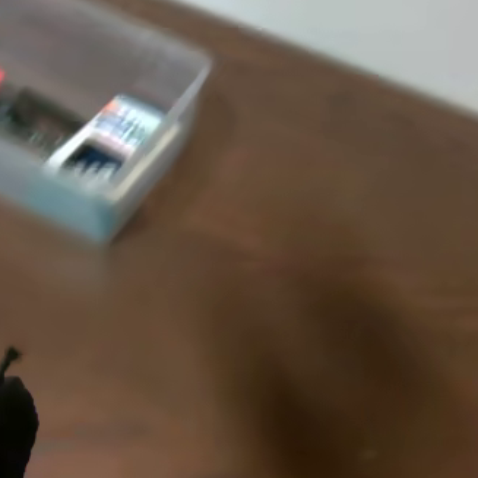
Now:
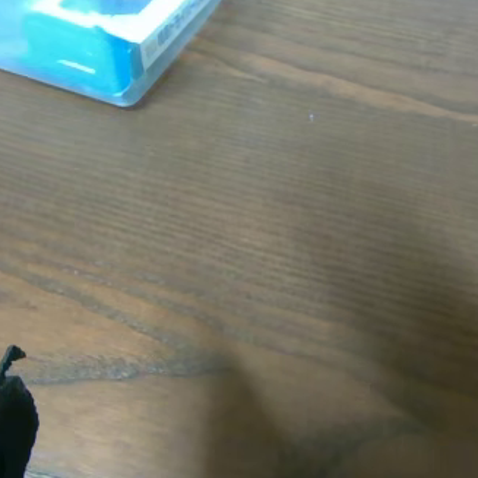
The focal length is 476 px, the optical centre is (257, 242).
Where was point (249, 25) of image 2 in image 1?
[195, 181]
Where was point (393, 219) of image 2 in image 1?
[269, 340]
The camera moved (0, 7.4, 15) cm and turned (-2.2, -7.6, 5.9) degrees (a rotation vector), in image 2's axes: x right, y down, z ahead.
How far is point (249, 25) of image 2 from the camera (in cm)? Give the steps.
In image 1: (195, 181)
Lens distortion: small
Corrected for the turn = (195, 181) rotated by (2.2, 7.6, -5.9) degrees = (251, 166)
Parallax in y = 166 - 25 = 141 px
Pixels from centre = 166 - 242 = -76 px
Depth = (focal length * move down - pixels from centre * move ahead) / parallax = (476 * 7.4 - (-76) * 15) / 141 = (3522.4 - (-1140)) / 141 = 4662.4 / 141 = 33.1 cm
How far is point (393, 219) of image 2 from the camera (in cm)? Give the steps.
In image 1: (269, 340)
Lens distortion: small
Corrected for the turn = (269, 340) rotated by (2.2, 7.6, -5.9) degrees = (342, 317)
Parallax in y = 317 - 219 = 98 px
Pixels from centre = 317 - 242 = 75 px
Depth = (focal length * move down - pixels from centre * move ahead) / parallax = (476 * 7.4 - 75 * 15) / 98 = (3522.4 - 1125) / 98 = 2397.4 / 98 = 24.5 cm
